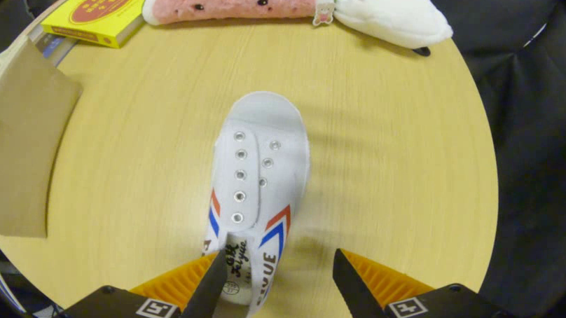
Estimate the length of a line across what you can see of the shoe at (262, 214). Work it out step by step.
True size ≈ 6.7 cm
Edges: (208, 208), (292, 218)
Apparent size = sqrt((292 - 208)^2 + (218 - 208)^2) = 85 px
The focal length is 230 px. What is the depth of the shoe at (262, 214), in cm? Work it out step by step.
Depth = focal length * true size / apparent size = 230 * 6.7 / 85 = 18.1 cm
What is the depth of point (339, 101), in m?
0.252
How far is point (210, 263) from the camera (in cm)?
12.2
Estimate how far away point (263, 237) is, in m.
0.164
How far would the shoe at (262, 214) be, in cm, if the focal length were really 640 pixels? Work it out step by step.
Depth = focal length * true size / apparent size = 640 * 6.7 / 85 = 50.4 cm
